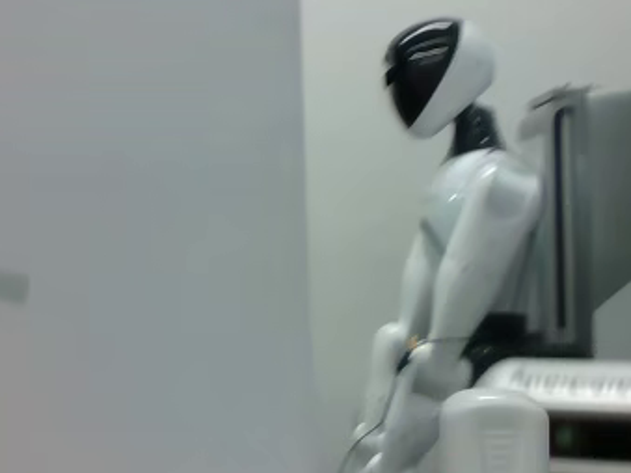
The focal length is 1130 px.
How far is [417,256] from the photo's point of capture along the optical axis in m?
2.247

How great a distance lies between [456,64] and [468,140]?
151 millimetres

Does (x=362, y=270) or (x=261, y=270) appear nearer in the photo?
(x=261, y=270)

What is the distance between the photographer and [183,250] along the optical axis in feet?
2.468

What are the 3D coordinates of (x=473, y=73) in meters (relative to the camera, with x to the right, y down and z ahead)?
(0.275, -0.287, 2.043)

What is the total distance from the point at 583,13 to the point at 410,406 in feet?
3.933

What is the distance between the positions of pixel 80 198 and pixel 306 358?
0.184m

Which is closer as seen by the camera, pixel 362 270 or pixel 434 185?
pixel 434 185

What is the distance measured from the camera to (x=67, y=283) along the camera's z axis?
2.446 ft

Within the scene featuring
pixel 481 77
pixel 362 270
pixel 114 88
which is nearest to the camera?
pixel 114 88

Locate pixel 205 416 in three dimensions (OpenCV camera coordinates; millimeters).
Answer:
(-73, 120, 754)

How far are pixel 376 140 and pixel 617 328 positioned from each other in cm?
83.5

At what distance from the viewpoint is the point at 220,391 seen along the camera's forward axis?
754 millimetres

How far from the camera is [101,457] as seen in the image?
74.9 centimetres

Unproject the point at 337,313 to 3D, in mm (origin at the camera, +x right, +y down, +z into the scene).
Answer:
(52, 181, 2663)

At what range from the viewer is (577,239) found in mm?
2027

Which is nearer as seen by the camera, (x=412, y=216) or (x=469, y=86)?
(x=469, y=86)

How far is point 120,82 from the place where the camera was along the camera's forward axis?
74.7cm

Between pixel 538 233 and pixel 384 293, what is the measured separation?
67.0 centimetres

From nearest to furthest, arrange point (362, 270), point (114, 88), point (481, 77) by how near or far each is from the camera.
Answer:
point (114, 88) → point (481, 77) → point (362, 270)

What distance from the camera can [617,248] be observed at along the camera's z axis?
6.667ft

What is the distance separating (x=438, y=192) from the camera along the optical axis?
208.6 centimetres

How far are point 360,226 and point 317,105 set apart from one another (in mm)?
298
